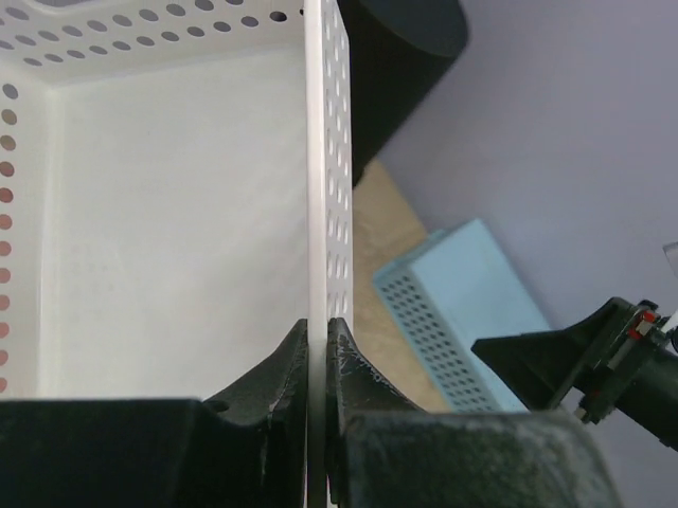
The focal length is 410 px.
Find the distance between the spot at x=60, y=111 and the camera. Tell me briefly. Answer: The depth of the spot at x=60, y=111 is 26.3 centimetres.
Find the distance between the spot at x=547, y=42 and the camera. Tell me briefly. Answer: The depth of the spot at x=547, y=42 is 50.9 centimetres.
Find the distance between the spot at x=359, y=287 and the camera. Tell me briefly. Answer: The depth of the spot at x=359, y=287 is 59.6 centimetres.
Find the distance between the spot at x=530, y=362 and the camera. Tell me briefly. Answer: The depth of the spot at x=530, y=362 is 31.0 centimetres.
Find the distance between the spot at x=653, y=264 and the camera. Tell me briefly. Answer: The depth of the spot at x=653, y=264 is 53.1 centimetres.
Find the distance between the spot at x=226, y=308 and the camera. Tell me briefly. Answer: The depth of the spot at x=226, y=308 is 22.6 centimetres.
